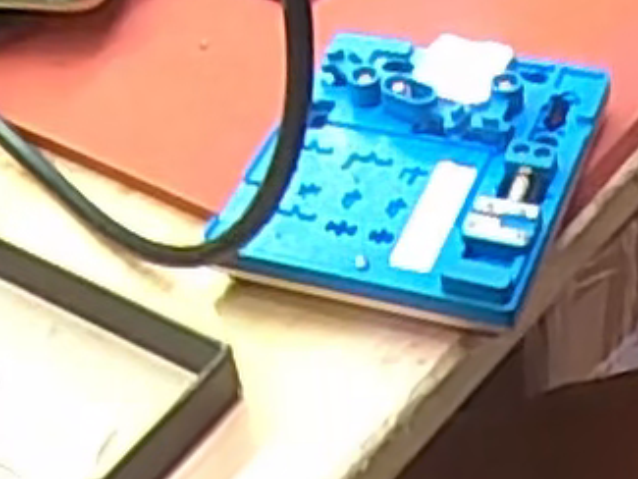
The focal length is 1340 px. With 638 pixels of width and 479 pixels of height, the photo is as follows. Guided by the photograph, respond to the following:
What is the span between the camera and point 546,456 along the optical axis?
1.656 ft

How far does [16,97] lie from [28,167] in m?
0.026

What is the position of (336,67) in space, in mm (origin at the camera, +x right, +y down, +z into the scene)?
(5, -47, 363)

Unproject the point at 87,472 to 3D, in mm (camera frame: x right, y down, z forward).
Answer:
(-50, 50, 296)

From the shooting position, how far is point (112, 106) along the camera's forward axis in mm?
388

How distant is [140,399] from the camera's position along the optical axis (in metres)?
0.311

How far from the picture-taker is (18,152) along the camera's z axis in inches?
15.00

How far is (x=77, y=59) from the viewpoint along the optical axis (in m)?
0.407

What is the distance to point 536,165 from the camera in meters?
0.327

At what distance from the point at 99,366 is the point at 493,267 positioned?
97 millimetres

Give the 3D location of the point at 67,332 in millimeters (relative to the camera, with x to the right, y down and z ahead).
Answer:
(-61, 23, 332)

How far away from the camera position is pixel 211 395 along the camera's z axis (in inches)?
11.87

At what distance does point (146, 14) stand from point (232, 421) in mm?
162

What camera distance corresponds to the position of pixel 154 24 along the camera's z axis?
0.416 m

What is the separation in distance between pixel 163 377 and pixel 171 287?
30 mm

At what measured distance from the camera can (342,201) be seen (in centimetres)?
33.4

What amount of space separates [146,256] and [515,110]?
0.333 ft
